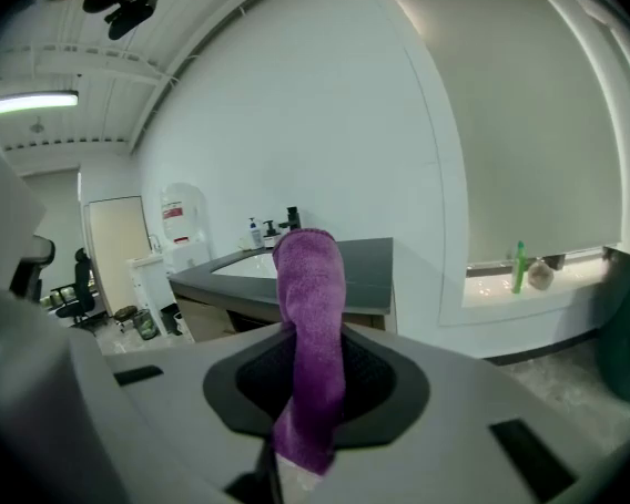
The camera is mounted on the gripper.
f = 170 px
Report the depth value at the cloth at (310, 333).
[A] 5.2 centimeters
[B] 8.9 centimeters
B
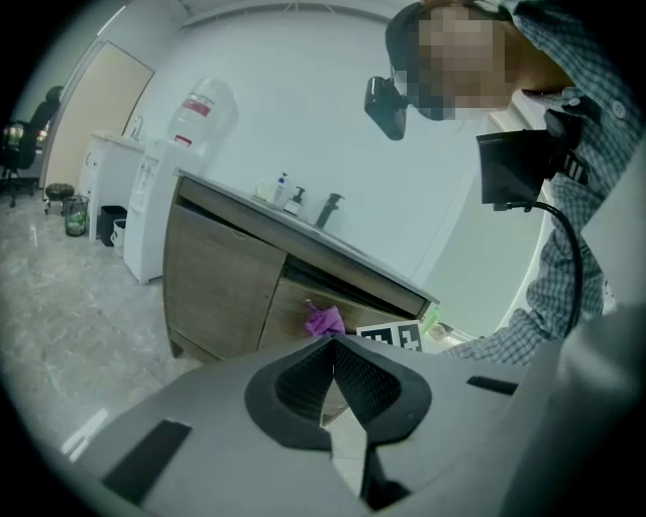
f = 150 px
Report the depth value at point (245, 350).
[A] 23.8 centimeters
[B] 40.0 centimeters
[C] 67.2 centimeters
B
